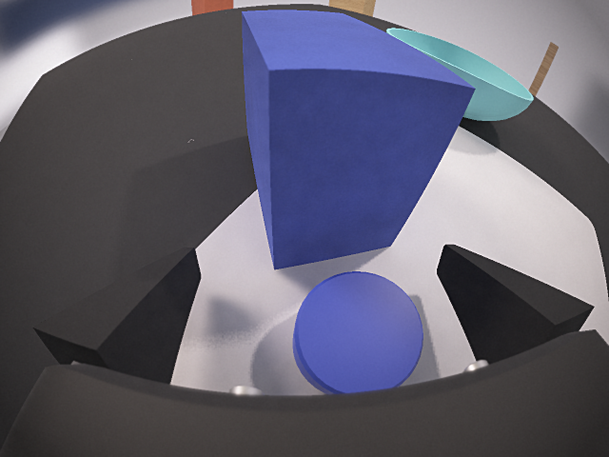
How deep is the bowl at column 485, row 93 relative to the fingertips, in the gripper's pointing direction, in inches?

Roughly 4 inches ahead of the tips.

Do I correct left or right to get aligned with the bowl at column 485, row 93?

Hmm, right.

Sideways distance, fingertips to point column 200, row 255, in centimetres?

5 centimetres to the left to line up with point column 200, row 255.

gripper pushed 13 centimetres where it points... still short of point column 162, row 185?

nope

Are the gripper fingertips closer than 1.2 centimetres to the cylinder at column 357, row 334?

nope

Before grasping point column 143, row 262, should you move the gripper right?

nope

